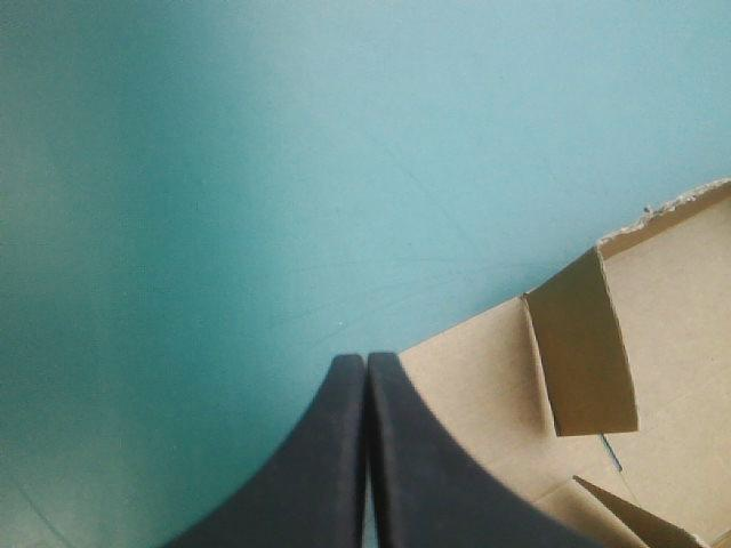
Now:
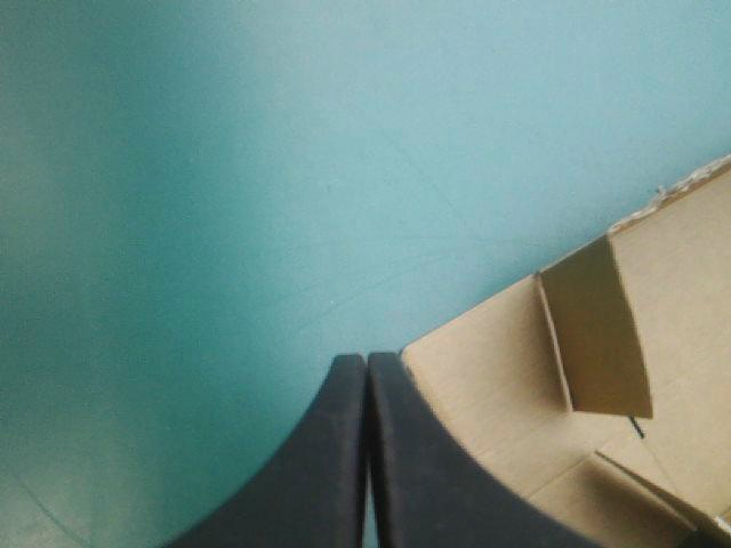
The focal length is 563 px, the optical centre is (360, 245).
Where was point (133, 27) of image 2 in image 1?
[149, 51]
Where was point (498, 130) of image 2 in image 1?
[506, 155]
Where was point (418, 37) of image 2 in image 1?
[428, 63]
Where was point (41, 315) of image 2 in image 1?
[53, 332]
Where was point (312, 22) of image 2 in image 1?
[324, 47]
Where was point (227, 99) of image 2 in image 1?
[240, 122]
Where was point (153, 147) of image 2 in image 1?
[167, 168]
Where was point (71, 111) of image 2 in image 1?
[88, 132]
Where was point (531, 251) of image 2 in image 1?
[538, 275]
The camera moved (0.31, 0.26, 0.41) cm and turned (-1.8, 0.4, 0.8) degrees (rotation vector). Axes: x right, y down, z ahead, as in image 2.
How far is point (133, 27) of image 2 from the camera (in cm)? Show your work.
Same point in image 1: (149, 51)
Lens distortion: small
With the camera's turn undone = (149, 51) rotated by (1.8, -0.4, -0.8) degrees = (139, 33)
Parallax in x = 139 − 133 = 6 px, too small to triangulate
Depth by eye ≈ 37.7 cm
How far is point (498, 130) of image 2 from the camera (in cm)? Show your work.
Same point in image 1: (506, 155)
Lens distortion: small
With the camera's turn undone = (506, 155) rotated by (1.8, -0.4, -0.8) degrees = (501, 135)
Parallax in y = 135 − 130 = 5 px, too small to triangulate
Depth by eye ≈ 39.4 cm
